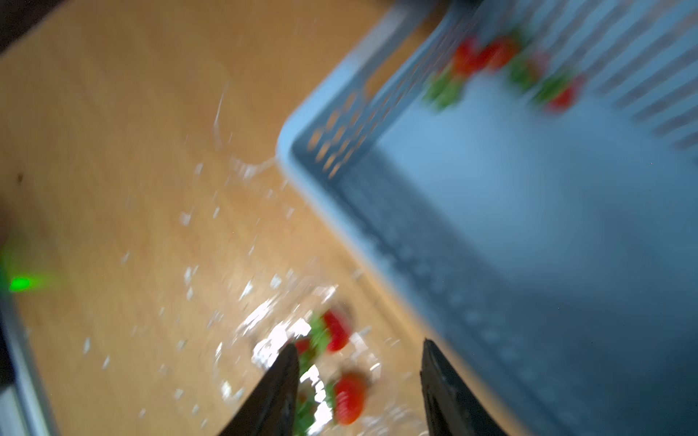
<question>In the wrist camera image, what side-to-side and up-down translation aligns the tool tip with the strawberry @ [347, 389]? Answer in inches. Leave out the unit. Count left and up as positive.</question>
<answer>[+0.1, -3.8]</answer>
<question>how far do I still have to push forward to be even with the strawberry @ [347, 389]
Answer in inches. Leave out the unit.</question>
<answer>1.7</answer>
